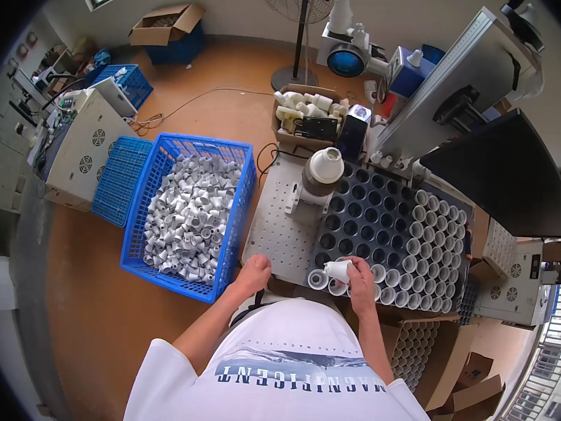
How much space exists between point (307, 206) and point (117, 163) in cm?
133.6

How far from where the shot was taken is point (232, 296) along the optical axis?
1.339 ft

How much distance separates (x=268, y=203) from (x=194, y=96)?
68.11 inches

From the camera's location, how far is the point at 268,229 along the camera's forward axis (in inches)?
24.60

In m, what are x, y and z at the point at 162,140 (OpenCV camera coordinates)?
(-0.726, -0.430, 1.134)

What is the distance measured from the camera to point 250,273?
17.41 inches

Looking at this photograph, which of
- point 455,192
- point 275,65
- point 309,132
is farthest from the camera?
point 275,65

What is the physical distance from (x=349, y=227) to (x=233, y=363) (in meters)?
0.484

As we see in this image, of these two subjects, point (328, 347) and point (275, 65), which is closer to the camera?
point (328, 347)

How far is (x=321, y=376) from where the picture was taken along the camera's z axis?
21.3cm

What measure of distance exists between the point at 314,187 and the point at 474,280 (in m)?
1.875

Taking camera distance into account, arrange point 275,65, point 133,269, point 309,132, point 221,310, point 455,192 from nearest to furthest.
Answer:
point 221,310 < point 309,132 < point 455,192 < point 133,269 < point 275,65

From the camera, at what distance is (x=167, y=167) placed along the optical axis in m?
1.327

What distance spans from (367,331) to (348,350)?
0.433ft

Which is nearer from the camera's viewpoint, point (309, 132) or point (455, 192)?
point (309, 132)

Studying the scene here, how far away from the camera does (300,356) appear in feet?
0.809

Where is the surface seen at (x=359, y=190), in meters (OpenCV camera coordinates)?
(0.236, -0.061, 0.620)

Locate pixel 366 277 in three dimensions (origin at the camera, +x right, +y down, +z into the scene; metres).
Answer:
(0.179, 0.140, 0.412)

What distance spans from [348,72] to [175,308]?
4.360 feet

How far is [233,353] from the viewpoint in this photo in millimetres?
249

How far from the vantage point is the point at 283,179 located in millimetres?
656

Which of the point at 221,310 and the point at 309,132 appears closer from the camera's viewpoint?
the point at 221,310

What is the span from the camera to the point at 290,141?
0.670m
